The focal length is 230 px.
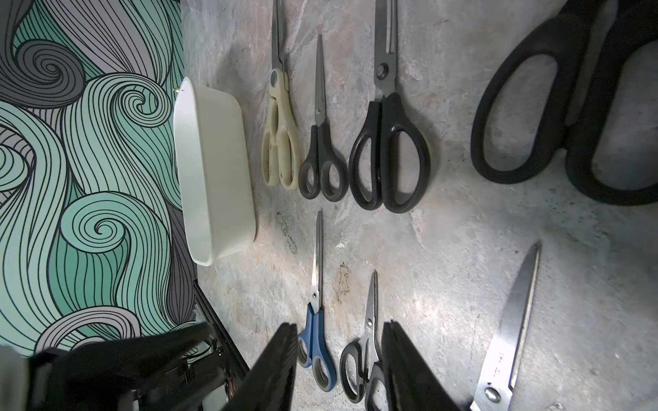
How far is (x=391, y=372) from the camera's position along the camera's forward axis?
9.0 centimetres

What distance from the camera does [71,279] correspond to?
537 mm

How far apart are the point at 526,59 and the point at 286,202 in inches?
9.06

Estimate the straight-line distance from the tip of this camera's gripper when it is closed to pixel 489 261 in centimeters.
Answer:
9.0

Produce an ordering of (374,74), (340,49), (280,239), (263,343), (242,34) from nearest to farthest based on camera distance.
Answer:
(374,74), (340,49), (280,239), (242,34), (263,343)

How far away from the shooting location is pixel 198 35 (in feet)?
1.53

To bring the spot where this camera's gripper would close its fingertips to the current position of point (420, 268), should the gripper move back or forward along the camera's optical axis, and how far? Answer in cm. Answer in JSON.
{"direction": "forward", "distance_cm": 5.9}

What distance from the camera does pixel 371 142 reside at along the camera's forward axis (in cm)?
16.2

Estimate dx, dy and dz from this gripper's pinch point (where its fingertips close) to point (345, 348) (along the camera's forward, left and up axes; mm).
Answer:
(116, -10, -74)

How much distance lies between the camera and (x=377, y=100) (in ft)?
0.53

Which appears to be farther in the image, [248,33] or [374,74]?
[248,33]

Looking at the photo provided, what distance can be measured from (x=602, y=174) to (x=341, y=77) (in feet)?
0.55

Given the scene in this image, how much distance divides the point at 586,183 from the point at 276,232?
0.28m

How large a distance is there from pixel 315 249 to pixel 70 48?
0.70m

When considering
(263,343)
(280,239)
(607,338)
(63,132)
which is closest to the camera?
(607,338)

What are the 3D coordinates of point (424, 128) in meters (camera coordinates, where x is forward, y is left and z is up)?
(0.143, -0.056, 0.043)

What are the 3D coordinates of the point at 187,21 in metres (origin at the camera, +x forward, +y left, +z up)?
(0.514, 0.330, 0.378)

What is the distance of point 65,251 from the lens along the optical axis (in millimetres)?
524

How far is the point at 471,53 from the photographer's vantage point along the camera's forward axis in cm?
12.1

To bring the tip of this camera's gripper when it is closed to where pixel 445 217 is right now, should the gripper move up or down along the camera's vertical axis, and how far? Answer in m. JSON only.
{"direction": "up", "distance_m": 0.043}

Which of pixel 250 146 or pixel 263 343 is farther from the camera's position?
pixel 263 343

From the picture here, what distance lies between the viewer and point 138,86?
0.57m

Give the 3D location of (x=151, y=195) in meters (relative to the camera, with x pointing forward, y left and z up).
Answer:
(0.612, 0.486, 0.019)

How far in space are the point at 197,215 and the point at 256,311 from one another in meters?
0.19

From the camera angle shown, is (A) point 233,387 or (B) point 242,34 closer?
(B) point 242,34

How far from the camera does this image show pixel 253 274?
0.37 meters

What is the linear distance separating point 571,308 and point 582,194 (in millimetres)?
48
